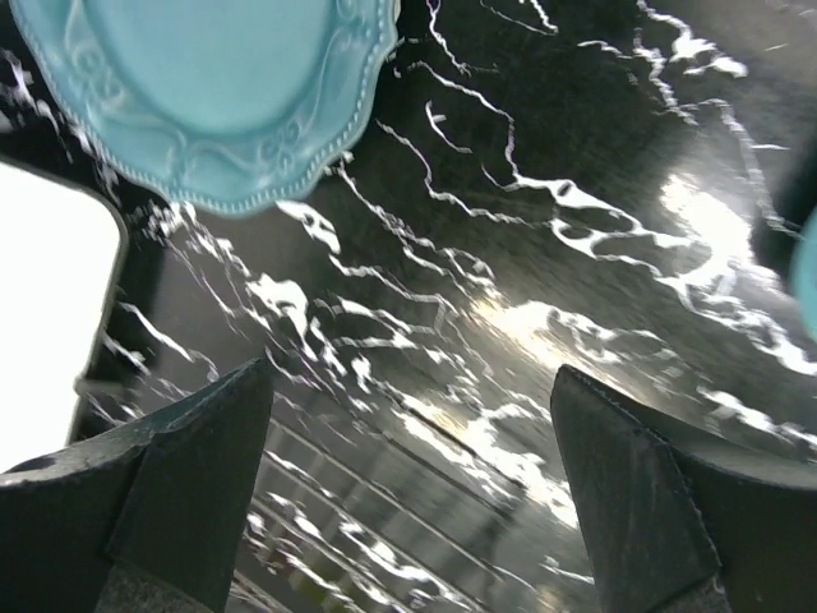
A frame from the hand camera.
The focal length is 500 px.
What direction, left or right, puts the gripper in line with the teal plate at pixel (222, 102)?
left

How much reach is still needed along the approach axis to get level with the teal plate at pixel (222, 102), in inches? No need to be exact. Leave out the unit.
6

